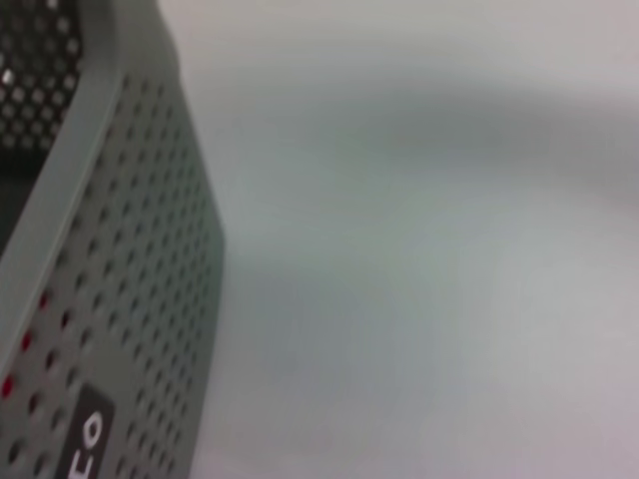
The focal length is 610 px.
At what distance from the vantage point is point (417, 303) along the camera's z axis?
28.8cm

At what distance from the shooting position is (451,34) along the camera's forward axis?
409 millimetres

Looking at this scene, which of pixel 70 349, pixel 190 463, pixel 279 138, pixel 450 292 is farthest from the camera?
pixel 279 138

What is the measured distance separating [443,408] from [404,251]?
83 mm

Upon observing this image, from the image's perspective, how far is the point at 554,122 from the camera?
1.157ft

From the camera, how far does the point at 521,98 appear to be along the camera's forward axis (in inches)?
14.45

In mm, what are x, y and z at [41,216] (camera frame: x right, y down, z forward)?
(-57, -6, 130)

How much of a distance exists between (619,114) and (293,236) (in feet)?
0.663

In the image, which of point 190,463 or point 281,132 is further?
point 281,132

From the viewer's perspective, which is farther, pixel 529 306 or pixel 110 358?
pixel 529 306

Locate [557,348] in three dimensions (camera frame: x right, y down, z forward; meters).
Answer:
(0.107, 0.046, 0.269)

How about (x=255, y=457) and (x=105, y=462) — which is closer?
(x=105, y=462)

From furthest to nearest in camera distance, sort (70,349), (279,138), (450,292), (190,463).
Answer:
(279,138) > (450,292) > (190,463) > (70,349)

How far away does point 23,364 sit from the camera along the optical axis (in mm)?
127

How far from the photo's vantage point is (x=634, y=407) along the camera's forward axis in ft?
0.821

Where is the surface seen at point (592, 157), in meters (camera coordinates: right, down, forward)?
(0.153, -0.047, 0.335)

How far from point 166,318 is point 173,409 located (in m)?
0.035

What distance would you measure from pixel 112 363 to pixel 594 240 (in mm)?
238

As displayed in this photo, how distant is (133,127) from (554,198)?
0.226 metres

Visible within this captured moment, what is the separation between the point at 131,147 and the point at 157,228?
0.103ft

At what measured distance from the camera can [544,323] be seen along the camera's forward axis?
0.910 ft

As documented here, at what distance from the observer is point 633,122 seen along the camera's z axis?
0.348 metres

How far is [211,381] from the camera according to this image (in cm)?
27.2
